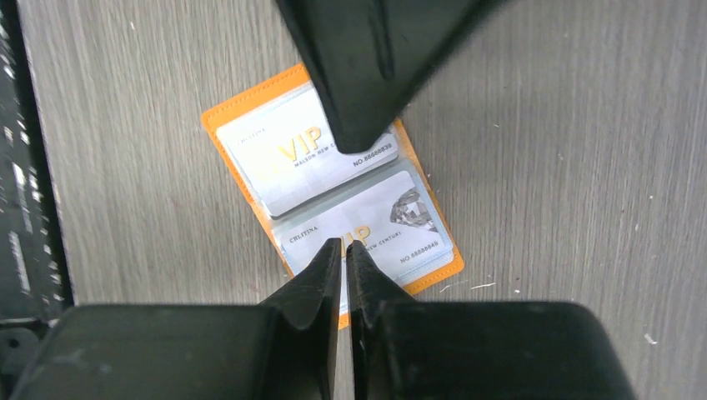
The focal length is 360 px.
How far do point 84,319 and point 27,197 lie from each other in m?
0.244

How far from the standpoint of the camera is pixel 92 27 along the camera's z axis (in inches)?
7.74

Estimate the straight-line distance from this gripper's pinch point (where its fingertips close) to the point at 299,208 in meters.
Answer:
0.072

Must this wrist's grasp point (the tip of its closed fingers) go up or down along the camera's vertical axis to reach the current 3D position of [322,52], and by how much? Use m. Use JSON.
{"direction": "up", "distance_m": 0.065}

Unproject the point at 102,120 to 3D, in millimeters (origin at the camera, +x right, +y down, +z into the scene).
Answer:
(-142, -49, 206)

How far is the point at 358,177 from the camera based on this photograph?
0.213 m

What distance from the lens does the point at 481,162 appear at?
22.5 cm

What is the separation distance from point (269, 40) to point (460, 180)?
141mm

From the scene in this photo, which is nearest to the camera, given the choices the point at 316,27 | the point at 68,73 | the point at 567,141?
the point at 316,27

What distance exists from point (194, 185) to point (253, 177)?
0.039 metres

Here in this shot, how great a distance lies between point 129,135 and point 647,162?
0.324 meters

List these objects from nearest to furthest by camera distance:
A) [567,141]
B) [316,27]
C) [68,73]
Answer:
1. [316,27]
2. [68,73]
3. [567,141]

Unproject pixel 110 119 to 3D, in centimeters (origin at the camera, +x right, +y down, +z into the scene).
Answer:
(-13.8, -4.9, 20.7)

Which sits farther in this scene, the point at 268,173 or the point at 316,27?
the point at 268,173

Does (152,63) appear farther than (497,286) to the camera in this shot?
No

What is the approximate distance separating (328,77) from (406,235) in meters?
0.122

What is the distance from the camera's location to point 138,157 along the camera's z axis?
21.2 cm

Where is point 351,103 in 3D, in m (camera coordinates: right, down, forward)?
(0.001, -0.034, 0.122)

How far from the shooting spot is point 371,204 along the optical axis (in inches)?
8.32

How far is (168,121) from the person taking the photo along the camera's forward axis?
0.209 meters

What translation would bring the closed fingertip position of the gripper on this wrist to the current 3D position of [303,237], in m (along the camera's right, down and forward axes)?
(-0.024, 0.002, 0.063)

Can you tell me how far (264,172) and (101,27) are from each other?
0.119 m

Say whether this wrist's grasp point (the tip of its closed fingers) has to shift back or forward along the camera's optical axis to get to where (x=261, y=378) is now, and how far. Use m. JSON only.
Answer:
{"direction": "back", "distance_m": 0.110}

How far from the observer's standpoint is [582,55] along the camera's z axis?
216mm

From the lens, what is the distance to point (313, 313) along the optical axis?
7.5cm

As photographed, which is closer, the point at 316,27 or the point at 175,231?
the point at 316,27

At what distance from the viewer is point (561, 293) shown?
247 mm
